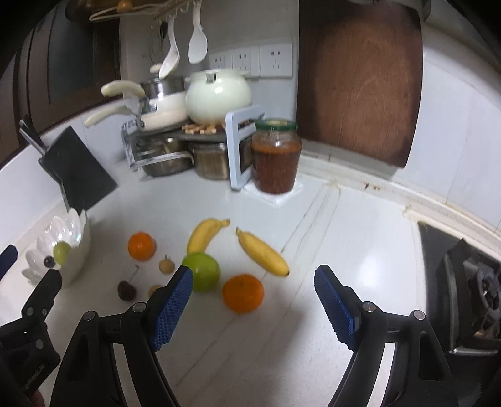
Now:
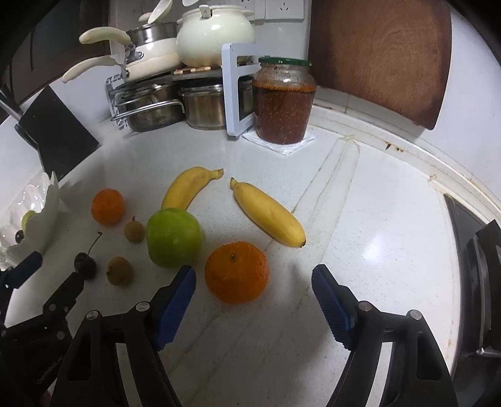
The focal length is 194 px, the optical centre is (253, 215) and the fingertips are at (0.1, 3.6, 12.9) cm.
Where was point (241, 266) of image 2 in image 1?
[246, 288]
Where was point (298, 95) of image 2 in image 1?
[287, 155]
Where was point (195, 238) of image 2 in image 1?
[215, 273]
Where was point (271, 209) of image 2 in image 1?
[265, 251]
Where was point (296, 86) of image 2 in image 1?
[285, 149]
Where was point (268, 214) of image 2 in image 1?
[263, 255]
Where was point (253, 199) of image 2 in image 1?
[252, 244]
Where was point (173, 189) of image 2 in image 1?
[194, 237]
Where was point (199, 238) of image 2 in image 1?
[217, 273]
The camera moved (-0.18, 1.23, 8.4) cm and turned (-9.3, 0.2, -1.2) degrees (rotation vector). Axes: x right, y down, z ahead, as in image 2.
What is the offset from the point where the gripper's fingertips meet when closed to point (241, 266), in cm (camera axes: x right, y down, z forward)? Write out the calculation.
Same point in image 1: (246, 288)
Lens distortion: too large to triangulate
Estimated depth ~ 12.5 cm
Right of the camera = (x - centre x) * depth / focal length = (241 - 253) * 12.5 / 194 = -0.8 cm
Down from the camera = (y - centre y) * depth / focal length = (266 - 215) * 12.5 / 194 = 3.3 cm
From the fingertips = (right, down, depth) - fingertips = (-0.8, 3.3, 12.5) - (0.1, 3.6, 12.9) = (-0.9, -0.3, -0.4) cm
Between the fingers? yes
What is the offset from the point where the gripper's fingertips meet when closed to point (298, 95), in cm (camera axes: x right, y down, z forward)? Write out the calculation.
Same point in image 1: (287, 155)
Lens distortion: too large to triangulate
Estimated depth ~ 23.7 cm
Right of the camera ~ 6.6 cm
Down from the camera ~ -17.5 cm
From the fingertips = (right, down, depth) - fingertips = (6.6, -17.5, 23.7) - (0.1, 3.6, 12.9) = (6.5, -21.1, 10.8) cm
Between the fingers? no
